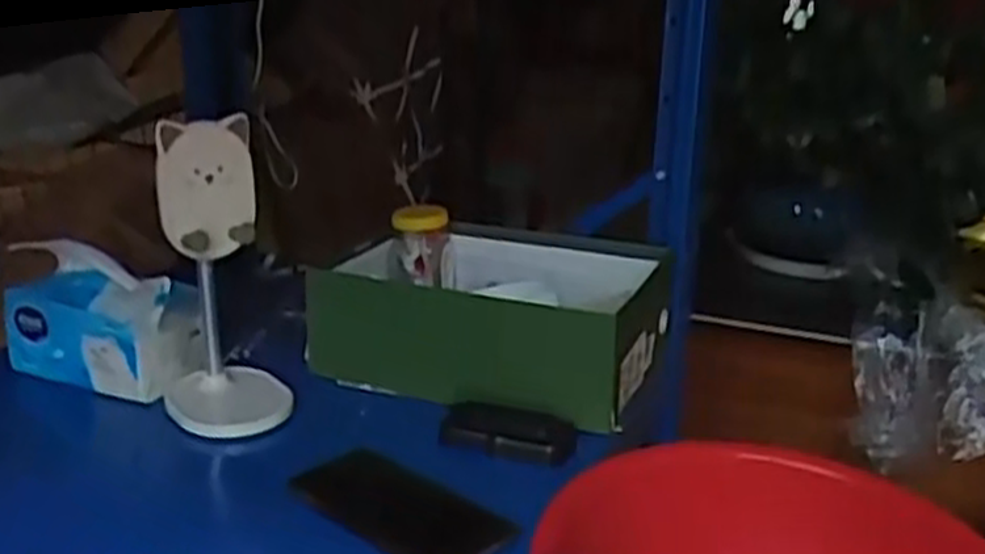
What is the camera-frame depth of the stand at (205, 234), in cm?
83.0
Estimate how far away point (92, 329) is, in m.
0.875
